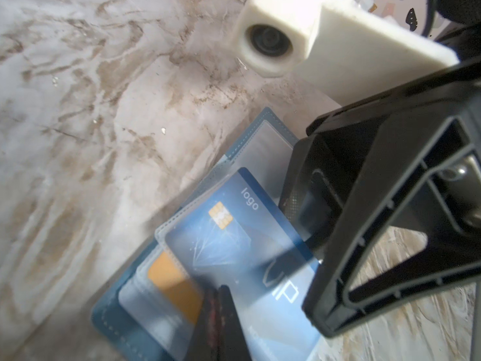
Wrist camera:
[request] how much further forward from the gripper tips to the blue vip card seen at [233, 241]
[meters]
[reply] 0.014 m ahead.
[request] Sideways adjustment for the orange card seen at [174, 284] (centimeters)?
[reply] 1.7 cm left, roughly.
